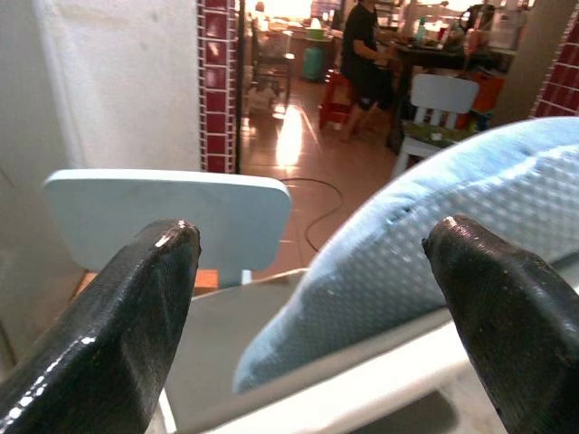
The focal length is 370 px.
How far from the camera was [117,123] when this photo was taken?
867 mm

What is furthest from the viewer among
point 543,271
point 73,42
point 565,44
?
point 565,44

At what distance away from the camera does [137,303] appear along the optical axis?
64 millimetres

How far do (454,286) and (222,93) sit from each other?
2.688 ft

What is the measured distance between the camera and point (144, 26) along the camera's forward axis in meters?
0.79

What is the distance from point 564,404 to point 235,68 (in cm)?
84.9

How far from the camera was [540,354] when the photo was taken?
0.06 m

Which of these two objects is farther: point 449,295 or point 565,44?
point 565,44

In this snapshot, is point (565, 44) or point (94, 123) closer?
point (94, 123)

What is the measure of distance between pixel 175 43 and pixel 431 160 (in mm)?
793

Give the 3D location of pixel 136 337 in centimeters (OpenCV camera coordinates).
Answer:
(-2.7, 2.2, 6.4)

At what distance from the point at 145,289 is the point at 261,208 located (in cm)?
51.0

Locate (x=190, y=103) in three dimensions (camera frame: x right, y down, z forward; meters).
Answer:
(-0.233, -0.259, 0.859)

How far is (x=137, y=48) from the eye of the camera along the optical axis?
2.631 ft

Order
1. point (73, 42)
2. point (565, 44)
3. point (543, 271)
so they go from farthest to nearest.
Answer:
point (565, 44)
point (73, 42)
point (543, 271)

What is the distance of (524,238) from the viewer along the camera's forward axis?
0.15m

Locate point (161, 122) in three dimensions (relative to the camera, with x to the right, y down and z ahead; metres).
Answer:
(-0.306, -0.218, 0.873)

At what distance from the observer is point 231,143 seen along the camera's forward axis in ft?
2.91

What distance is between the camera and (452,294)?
3.57 inches

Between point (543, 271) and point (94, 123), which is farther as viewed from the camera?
point (94, 123)

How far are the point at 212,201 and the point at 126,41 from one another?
1.607 feet

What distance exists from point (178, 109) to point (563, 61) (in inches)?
48.59

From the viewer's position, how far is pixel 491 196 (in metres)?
0.15
